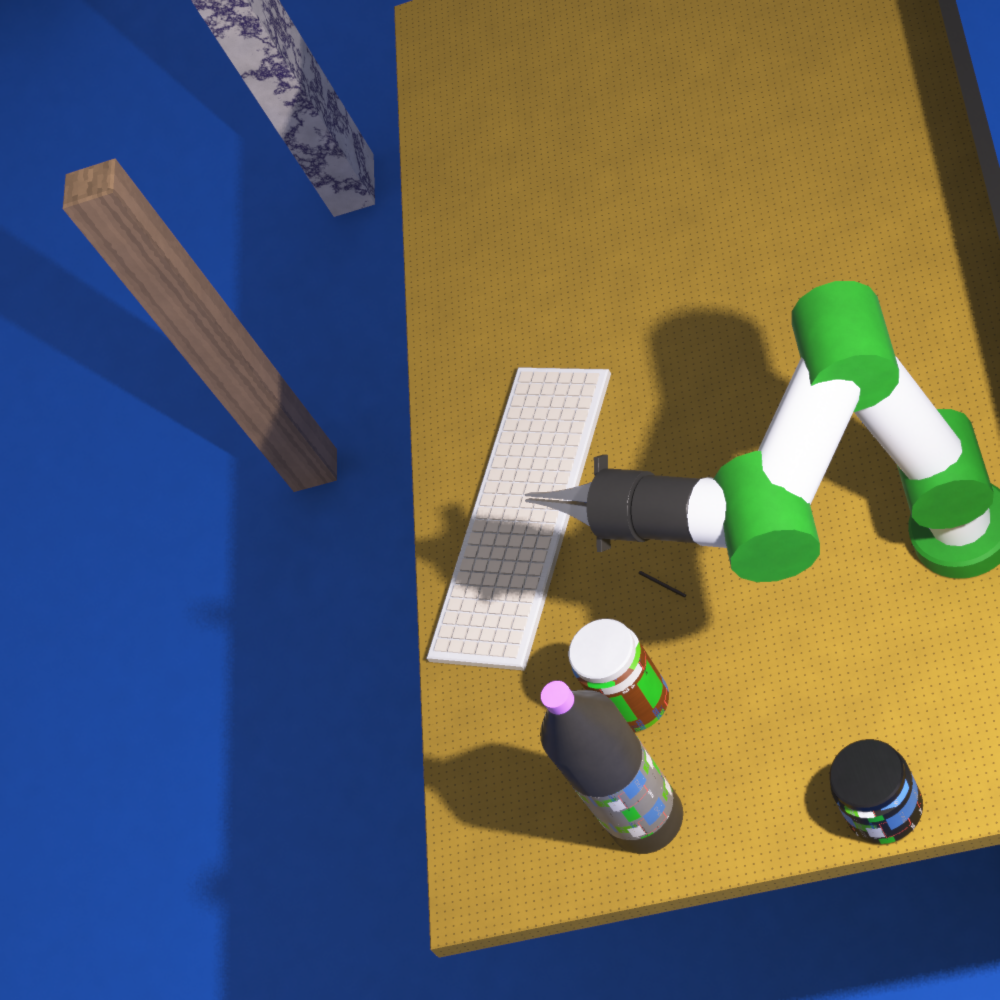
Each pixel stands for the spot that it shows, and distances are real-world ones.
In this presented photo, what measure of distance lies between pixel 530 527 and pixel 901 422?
60.0cm

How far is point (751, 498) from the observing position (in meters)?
2.065

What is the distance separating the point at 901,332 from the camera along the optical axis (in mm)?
2602

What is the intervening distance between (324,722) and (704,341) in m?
1.155

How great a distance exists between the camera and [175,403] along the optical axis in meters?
4.060

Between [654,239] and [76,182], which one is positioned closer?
[654,239]

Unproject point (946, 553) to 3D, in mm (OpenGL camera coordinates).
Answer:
(505, -60, -2374)

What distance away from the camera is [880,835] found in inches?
87.83

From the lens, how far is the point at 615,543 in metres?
2.588

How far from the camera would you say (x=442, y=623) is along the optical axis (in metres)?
2.600

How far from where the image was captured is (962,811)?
224.2 centimetres

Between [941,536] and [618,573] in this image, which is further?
[618,573]

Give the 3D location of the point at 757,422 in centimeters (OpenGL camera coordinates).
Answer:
(32.0, 9.6, -260.8)

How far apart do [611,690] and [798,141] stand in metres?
0.891

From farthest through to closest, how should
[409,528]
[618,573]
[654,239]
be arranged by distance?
[409,528] > [654,239] > [618,573]

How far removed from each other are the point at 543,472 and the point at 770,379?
1.013ft

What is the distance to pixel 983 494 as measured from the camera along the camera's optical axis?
226.9 cm
